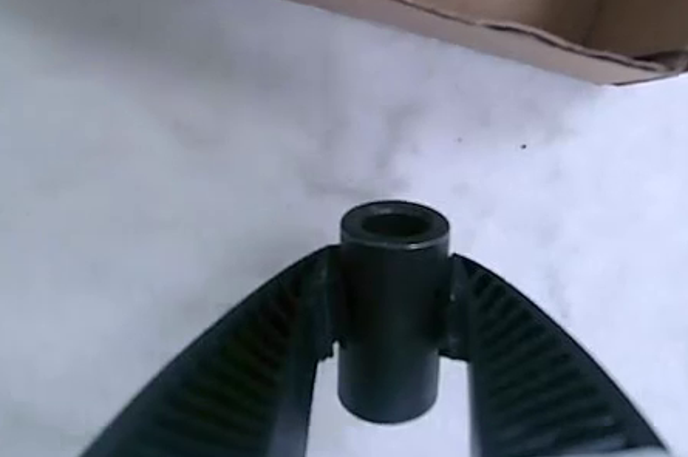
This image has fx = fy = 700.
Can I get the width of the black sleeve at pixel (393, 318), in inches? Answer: 0.8 in
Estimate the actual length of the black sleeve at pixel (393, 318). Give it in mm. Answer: 42 mm
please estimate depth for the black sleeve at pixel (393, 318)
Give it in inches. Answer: 4.9 in
